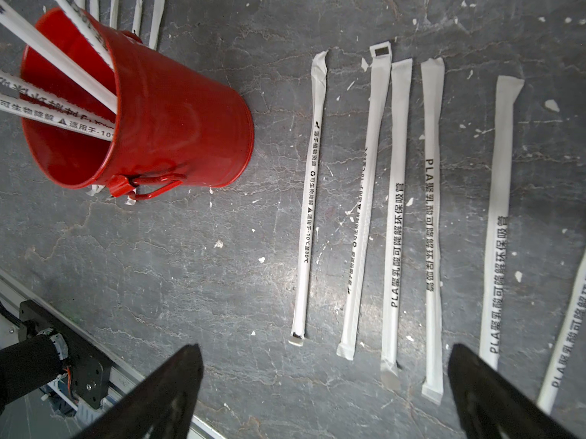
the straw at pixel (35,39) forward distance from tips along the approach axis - 80 millimeters
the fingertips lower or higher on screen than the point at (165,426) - higher
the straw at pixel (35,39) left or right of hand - left
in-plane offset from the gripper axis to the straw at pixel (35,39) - 142 millimeters to the left / 102 millimeters up
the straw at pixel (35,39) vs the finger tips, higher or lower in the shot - higher
